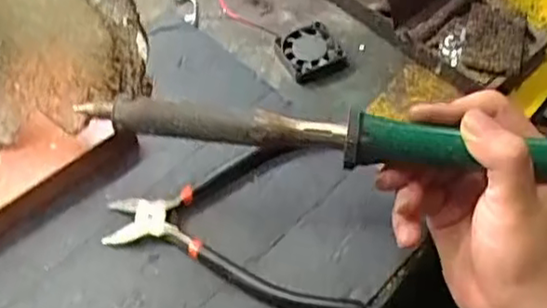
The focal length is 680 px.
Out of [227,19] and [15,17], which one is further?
[227,19]

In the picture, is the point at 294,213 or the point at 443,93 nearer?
the point at 294,213

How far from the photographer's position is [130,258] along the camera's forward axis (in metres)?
0.402

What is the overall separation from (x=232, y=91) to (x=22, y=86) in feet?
0.444

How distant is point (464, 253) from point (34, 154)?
0.852ft

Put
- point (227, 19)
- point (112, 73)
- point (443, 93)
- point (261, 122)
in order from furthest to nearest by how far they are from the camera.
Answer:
point (227, 19) > point (443, 93) > point (112, 73) > point (261, 122)

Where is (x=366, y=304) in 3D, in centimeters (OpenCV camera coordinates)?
(5.1, 8.3, 37.3)

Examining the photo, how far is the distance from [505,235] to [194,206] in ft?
0.598

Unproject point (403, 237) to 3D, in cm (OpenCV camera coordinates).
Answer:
(6.8, 4.4, 35.4)

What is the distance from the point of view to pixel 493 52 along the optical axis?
0.451m

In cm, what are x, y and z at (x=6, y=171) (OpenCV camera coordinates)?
(-15.8, 1.1, 41.3)

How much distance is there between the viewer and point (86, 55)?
38.9 cm

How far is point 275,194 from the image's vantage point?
1.374ft

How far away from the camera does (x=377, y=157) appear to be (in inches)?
13.58

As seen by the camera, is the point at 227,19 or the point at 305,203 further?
the point at 227,19

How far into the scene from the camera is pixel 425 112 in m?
0.344

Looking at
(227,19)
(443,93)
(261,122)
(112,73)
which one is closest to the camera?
(261,122)

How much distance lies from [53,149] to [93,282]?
3.36 inches

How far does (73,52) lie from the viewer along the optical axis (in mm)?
391

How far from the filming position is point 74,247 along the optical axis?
1.329ft

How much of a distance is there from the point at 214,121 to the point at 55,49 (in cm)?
11.4

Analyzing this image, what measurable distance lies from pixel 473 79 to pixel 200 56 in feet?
0.619

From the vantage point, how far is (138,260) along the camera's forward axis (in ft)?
1.317
